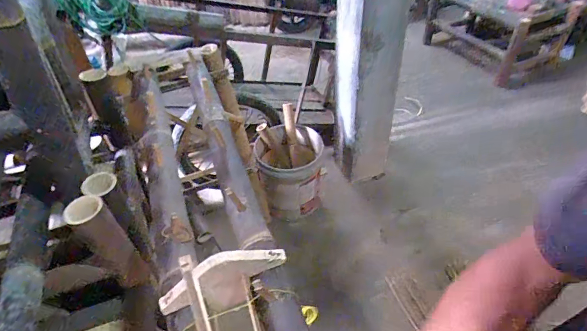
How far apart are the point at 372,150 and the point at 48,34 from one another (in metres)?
1.542

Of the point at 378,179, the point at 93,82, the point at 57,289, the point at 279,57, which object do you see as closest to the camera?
the point at 57,289

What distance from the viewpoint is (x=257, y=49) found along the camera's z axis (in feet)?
8.133

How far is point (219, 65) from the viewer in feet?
3.698

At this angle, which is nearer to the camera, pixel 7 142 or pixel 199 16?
pixel 7 142

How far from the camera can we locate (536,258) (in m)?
0.342

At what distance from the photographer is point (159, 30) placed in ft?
4.743

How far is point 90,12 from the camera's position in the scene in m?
1.243

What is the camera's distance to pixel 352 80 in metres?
1.533

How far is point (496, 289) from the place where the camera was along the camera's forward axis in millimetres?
342

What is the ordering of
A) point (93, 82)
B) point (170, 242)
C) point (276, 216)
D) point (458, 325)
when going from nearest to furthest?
point (458, 325) < point (170, 242) < point (93, 82) < point (276, 216)

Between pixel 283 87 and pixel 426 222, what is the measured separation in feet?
4.182

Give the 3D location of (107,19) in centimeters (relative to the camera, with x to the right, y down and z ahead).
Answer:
(-66.1, -51.9, 127.6)

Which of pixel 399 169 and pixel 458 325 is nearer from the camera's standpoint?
pixel 458 325

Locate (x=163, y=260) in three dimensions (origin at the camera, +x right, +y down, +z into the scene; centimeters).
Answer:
(-21.6, 15.7, 59.5)

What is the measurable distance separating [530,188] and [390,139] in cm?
72.3

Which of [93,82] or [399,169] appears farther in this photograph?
[399,169]

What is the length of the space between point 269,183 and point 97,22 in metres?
0.884

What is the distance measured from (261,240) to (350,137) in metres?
1.231

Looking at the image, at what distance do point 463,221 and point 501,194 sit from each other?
0.225 metres

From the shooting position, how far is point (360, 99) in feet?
5.476

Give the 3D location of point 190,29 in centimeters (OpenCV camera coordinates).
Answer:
(-41.7, -55.0, 144.8)

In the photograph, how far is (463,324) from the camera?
1.099 feet
